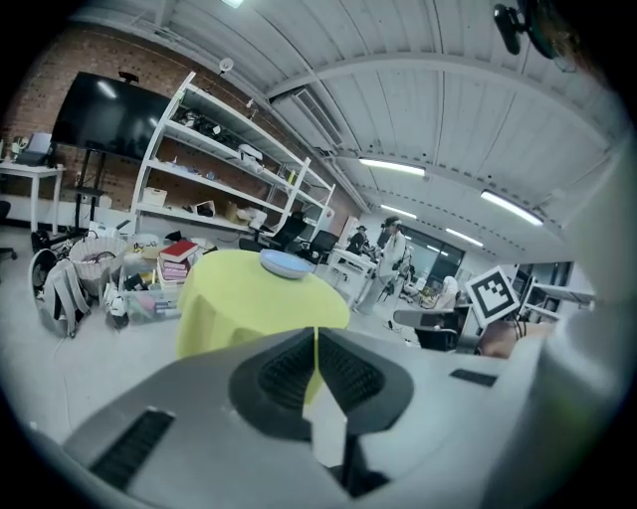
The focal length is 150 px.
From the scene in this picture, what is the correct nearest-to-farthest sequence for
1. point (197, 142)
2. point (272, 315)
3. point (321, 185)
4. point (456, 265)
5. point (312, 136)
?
point (272, 315) → point (197, 142) → point (312, 136) → point (321, 185) → point (456, 265)

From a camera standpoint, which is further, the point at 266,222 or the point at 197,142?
the point at 266,222

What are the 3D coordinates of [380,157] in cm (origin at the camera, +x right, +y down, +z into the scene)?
(129.0, -194.5, 256.8)

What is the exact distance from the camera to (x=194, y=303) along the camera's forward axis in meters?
0.30

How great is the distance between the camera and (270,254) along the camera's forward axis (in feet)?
2.45

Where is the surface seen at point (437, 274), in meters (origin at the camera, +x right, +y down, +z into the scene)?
(4.549, 0.769, 4.727)

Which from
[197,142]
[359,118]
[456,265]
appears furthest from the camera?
[456,265]

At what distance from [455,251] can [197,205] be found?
721.6 centimetres

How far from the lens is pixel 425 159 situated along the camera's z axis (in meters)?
2.08

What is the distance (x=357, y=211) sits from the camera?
600.2 cm

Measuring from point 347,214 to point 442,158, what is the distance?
3747mm

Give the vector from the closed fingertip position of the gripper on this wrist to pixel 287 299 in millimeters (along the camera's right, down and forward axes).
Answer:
(-102, 93, 360)

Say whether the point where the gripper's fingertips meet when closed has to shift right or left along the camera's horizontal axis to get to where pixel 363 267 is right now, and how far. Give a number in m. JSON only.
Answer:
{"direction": "right", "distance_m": 0.633}

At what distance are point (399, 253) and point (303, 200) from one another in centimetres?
233.7

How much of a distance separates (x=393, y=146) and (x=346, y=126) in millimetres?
963

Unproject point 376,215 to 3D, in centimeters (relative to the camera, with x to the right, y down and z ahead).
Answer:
(252.3, -164.2, 591.1)

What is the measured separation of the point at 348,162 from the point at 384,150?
3.734 feet

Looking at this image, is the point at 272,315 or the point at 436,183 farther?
the point at 436,183

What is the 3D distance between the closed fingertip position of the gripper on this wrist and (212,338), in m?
0.34

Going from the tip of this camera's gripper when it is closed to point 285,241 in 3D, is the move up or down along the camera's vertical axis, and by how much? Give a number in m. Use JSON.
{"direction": "up", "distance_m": 0.229}

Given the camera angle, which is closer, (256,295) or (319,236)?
(256,295)

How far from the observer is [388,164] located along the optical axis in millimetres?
2193

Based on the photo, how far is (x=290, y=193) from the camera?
2.40 metres

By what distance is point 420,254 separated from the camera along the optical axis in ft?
16.57

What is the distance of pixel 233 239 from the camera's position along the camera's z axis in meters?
2.47

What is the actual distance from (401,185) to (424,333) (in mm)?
4215

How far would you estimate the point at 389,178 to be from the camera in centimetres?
332.5
